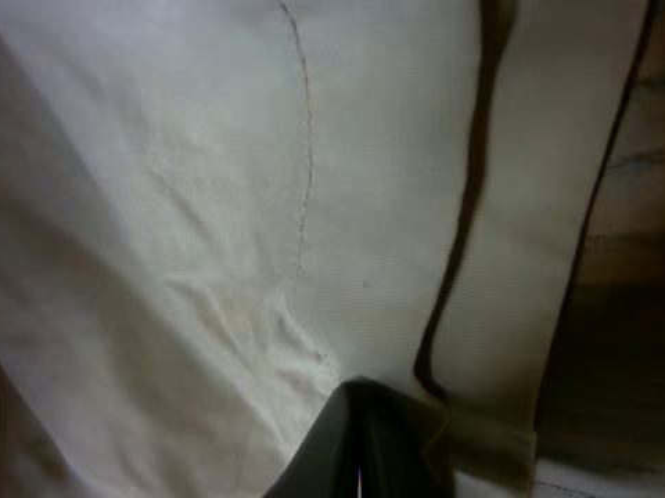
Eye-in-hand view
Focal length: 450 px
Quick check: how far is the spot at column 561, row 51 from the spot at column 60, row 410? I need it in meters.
About 0.229 m.

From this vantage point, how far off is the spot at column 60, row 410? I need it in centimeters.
20.2 cm.

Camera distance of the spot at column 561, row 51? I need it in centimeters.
About 5.8 cm.

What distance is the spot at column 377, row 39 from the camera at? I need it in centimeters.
Roughly 7.3 cm from the viewpoint.

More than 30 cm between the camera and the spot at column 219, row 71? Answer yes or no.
No.

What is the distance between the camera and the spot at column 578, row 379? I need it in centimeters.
Looks like 7.1 cm.

